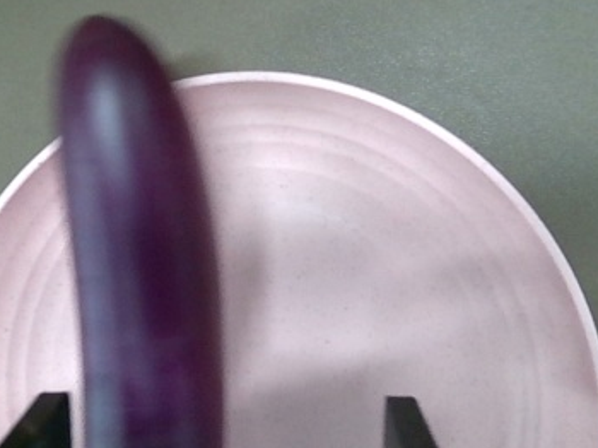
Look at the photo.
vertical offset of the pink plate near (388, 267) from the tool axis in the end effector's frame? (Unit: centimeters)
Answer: 2.9 up
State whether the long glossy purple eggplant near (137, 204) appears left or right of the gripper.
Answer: left
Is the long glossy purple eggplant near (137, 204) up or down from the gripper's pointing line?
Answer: up
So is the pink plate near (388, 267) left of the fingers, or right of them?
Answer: right
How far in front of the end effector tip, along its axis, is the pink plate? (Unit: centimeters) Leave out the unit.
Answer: 3.7
